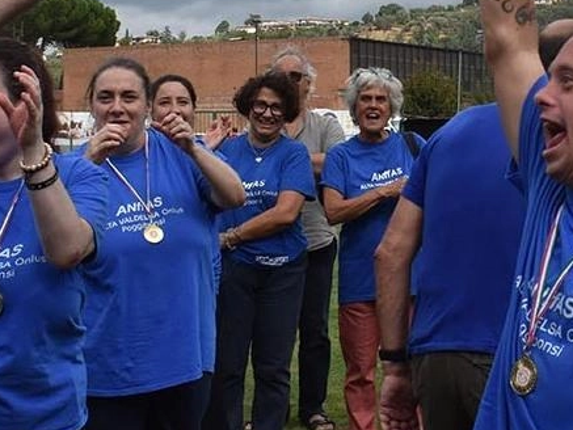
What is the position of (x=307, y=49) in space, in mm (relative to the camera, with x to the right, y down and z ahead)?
(1329, -10547, 74161)

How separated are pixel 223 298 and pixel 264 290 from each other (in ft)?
0.86

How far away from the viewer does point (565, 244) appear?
2.74m

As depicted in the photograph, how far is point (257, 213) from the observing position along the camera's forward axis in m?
6.94

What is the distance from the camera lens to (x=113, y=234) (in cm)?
493

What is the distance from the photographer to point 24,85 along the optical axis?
3.69m

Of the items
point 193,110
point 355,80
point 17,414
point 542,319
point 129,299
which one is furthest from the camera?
point 355,80

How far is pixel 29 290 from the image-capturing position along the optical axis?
3.76m

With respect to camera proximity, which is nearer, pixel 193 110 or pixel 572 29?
pixel 572 29

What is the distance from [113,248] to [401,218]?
1266 mm

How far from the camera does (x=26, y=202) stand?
388 centimetres

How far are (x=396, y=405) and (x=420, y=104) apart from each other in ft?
188

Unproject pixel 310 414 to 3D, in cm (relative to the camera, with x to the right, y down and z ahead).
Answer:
(16, 140, 813)

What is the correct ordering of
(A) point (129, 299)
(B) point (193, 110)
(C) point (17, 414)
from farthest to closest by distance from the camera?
(B) point (193, 110), (A) point (129, 299), (C) point (17, 414)

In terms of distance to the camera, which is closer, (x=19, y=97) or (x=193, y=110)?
(x=19, y=97)

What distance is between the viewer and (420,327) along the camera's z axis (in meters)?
4.30

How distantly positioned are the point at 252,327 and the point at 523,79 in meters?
4.08

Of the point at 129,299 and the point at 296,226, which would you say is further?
the point at 296,226

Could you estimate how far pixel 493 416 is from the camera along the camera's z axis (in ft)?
9.37

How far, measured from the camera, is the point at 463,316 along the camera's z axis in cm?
417

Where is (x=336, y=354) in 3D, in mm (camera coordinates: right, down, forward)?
(459, 1289, 10760)

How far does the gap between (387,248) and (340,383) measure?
524 cm

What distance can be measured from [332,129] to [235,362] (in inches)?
81.5
